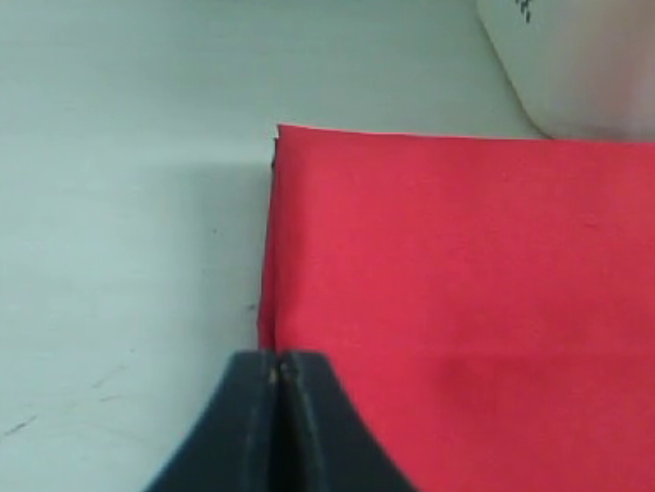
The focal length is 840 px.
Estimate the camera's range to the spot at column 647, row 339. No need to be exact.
Approximately 35 centimeters

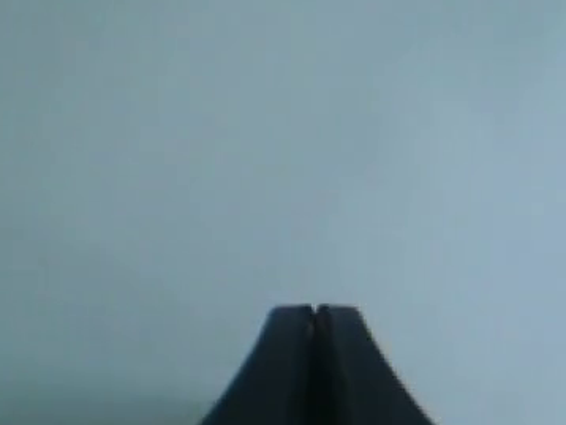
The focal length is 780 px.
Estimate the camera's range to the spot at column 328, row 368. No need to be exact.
Approximately 10 centimeters

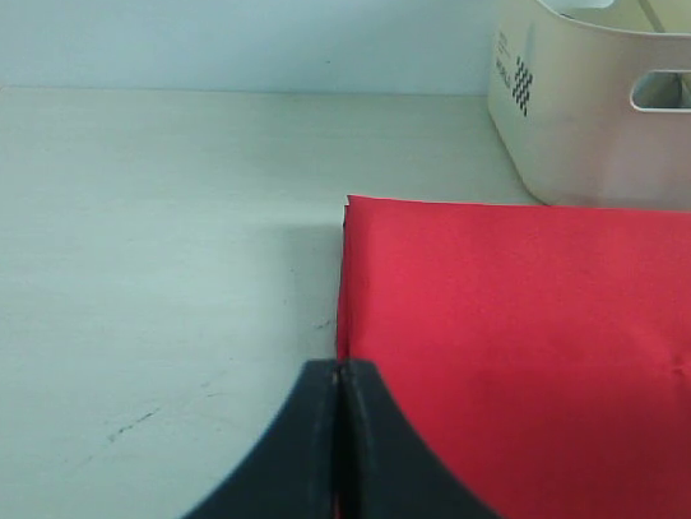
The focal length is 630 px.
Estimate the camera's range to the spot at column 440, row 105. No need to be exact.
Approximately 62 centimeters

